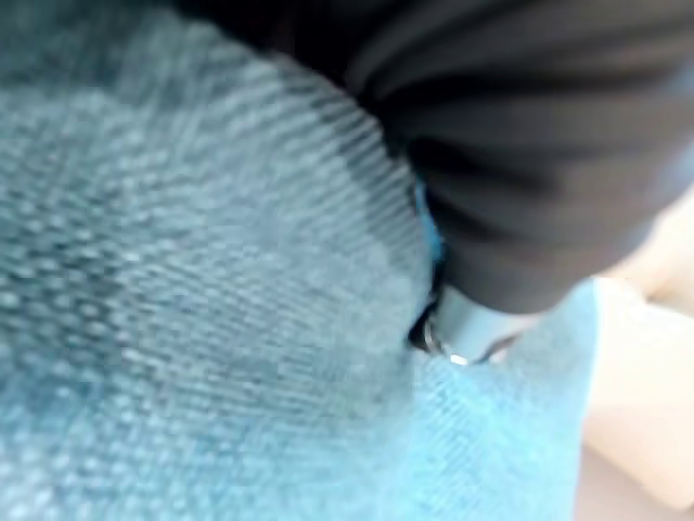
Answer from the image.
**Question:** Estimate depth: the spot at pixel 92,132.
**Answer:** 47 mm.

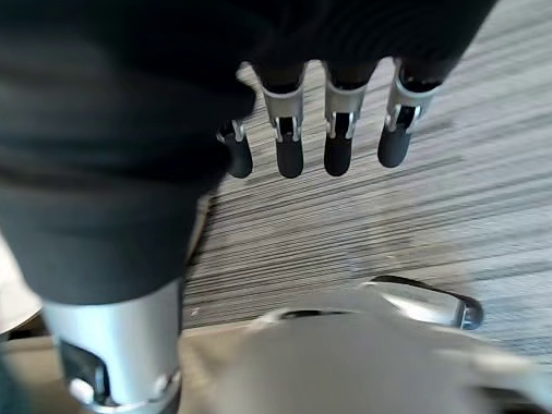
**Question:** Estimate depth: the spot at pixel 486,183.
**Answer:** 541 mm.

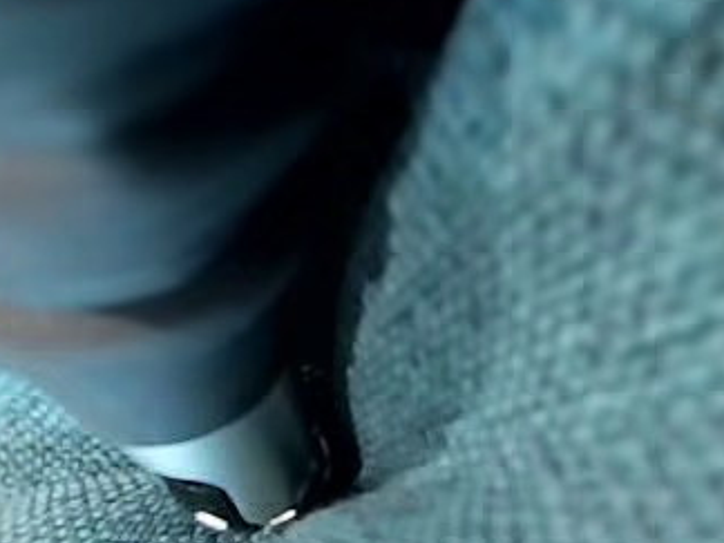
**Question:** Estimate depth: the spot at pixel 595,267.
**Answer:** 91 mm.

